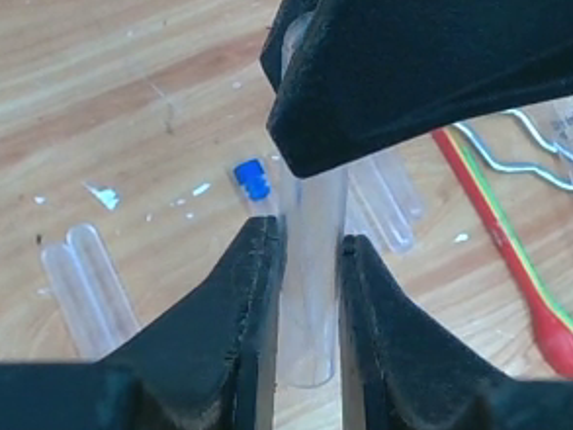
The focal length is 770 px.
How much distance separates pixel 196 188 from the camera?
0.350 meters

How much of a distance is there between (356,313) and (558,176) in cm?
30.5

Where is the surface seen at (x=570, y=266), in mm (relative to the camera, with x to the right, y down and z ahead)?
(139, 25, 371)

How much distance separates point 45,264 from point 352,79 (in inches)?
9.81

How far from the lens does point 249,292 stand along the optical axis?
0.110 meters

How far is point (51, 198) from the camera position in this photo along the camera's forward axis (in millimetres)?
339

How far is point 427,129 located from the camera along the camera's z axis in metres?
0.121

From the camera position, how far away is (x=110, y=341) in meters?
0.330

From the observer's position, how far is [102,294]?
1.093 feet

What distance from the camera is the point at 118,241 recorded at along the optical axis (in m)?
0.340

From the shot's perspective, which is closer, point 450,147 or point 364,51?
point 364,51

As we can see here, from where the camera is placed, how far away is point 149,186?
0.347 m

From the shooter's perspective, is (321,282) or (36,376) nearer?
(36,376)

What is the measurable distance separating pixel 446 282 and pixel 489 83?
0.831 ft

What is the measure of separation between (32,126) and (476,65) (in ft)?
0.890

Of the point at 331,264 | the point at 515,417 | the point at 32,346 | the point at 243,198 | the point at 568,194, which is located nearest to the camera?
the point at 515,417

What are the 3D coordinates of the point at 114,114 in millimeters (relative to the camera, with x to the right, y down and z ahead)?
(-79, -47, 352)
